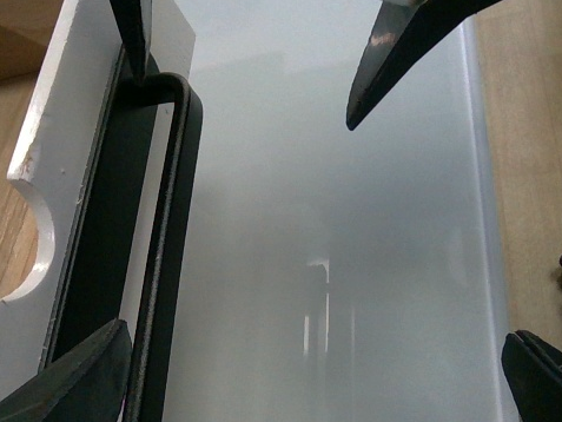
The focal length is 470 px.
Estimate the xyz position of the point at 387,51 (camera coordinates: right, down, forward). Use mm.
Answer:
(36, -54, 164)

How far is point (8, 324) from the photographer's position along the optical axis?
0.443 ft

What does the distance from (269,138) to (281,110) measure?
2.9 cm

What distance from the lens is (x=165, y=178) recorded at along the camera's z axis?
0.175 m

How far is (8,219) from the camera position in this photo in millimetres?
245

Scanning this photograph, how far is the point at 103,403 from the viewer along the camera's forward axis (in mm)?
86

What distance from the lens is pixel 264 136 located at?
40.0 centimetres

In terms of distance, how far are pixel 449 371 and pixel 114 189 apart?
0.205 meters

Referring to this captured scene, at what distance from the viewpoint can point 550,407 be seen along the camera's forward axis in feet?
0.276

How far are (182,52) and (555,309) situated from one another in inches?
37.84

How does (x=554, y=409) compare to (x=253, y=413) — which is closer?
(x=554, y=409)

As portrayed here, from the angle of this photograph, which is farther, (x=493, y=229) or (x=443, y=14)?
(x=493, y=229)

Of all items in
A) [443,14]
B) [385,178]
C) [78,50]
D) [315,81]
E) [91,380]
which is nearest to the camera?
[91,380]

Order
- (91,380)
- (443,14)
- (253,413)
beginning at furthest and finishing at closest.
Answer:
(253,413)
(443,14)
(91,380)

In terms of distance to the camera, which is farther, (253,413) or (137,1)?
(253,413)

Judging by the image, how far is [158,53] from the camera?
230mm

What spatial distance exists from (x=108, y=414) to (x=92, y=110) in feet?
0.415

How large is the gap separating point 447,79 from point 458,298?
169 millimetres

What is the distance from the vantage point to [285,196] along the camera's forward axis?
36.3 centimetres

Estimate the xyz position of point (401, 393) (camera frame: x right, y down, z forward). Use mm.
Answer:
(70, 106, 267)

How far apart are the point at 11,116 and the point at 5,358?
0.663ft

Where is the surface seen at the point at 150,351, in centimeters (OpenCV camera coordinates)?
(-4.1, 4.4, 14.5)

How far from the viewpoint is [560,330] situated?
36.31 inches
